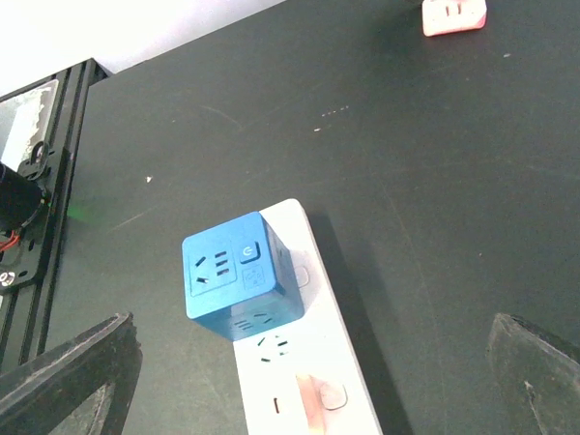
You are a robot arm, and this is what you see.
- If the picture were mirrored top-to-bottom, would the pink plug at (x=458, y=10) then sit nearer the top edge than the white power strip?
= no
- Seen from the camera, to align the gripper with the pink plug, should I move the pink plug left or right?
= left
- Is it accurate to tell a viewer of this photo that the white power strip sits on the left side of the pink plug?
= yes
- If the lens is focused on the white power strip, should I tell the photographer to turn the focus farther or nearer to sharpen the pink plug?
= farther
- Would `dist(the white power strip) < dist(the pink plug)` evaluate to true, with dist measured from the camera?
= yes
